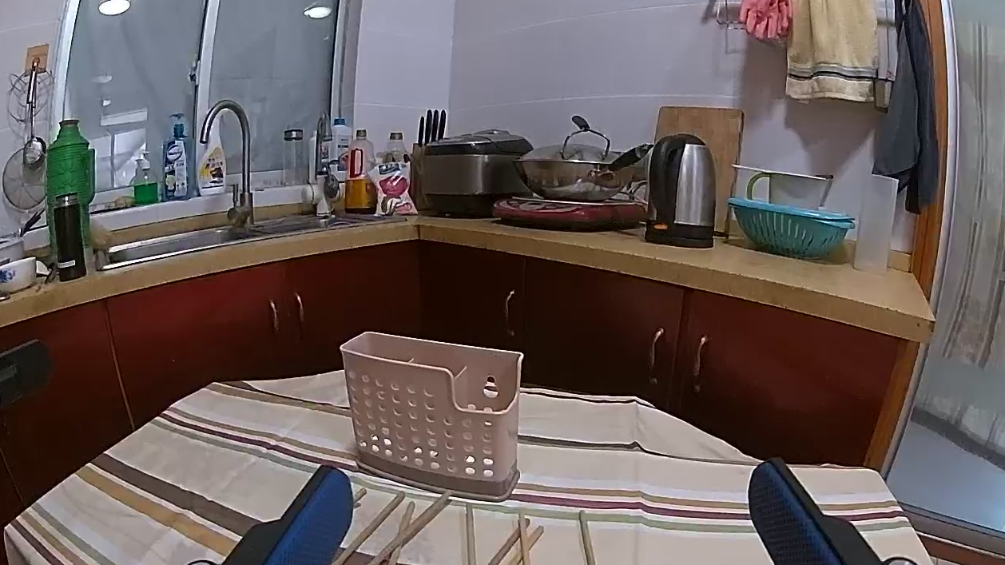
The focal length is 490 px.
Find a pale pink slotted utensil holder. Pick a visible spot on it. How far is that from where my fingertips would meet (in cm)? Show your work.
Where the fingertips would meet: pixel (552, 469), depth ≈ 12.9 cm
Pale pink slotted utensil holder: pixel (432, 409), depth ≈ 46.2 cm
Ahead = object depth − fingertip depth = 46.2 − 12.9 = 33.3 cm
Right of the fingertips ≈ -11.3 cm
Down from the fingertips ≈ 3.6 cm
Straight-line distance = √(ahead² + right² + down²) = √(33.3² + (-11.3)² + 3.6²) = 35.3 cm
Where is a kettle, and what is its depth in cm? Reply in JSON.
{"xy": [681, 171], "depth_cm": 91.3}
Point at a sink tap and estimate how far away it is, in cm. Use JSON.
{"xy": [241, 211], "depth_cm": 117.7}
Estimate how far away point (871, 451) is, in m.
0.655
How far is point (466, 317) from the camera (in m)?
1.168
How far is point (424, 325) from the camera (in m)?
1.283
